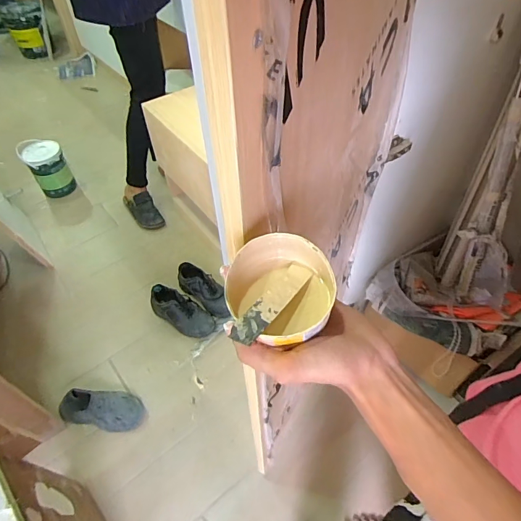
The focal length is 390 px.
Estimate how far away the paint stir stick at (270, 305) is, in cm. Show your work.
Edges: (301, 266), (235, 341)
Actual span ≈ 7.9 cm
Apparent span = √((301 − 235)² + (341 − 266)²) = 100 px
Depth = focal length × actual span / apparent span = 390 × 7.9 / 100 = 30.8 cm
